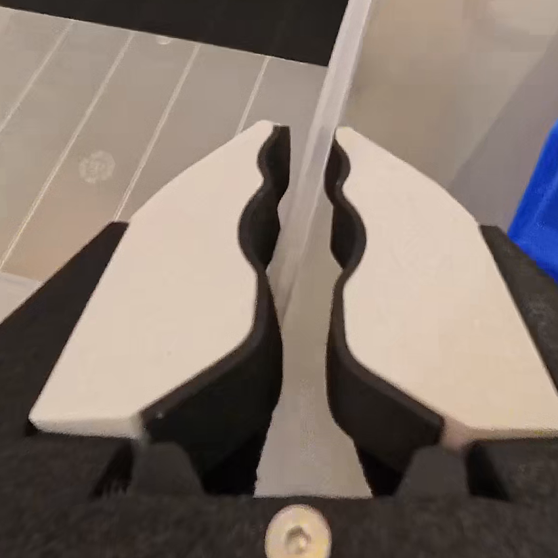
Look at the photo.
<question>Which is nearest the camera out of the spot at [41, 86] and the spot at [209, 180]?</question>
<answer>The spot at [209, 180].</answer>
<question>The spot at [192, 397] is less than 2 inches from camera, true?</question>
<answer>Nope.</answer>
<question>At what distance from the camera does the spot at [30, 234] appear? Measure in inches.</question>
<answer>8.9 inches.</answer>
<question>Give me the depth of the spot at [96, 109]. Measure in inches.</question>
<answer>9.4 inches.</answer>
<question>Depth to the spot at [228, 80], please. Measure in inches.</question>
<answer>9.3 inches.</answer>
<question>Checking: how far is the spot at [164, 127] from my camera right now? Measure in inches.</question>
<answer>9.2 inches.</answer>
